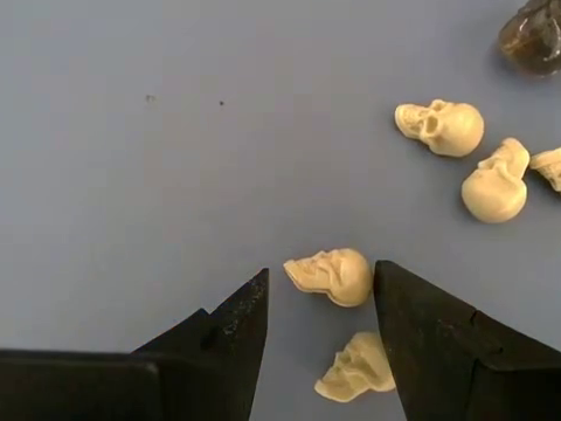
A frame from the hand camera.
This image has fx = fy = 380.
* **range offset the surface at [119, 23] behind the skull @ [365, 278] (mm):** 24
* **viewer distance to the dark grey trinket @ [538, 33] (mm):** 109
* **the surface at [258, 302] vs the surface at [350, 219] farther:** surface at [350, 219]
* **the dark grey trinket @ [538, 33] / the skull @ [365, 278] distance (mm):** 87
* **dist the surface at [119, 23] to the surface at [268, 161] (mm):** 72
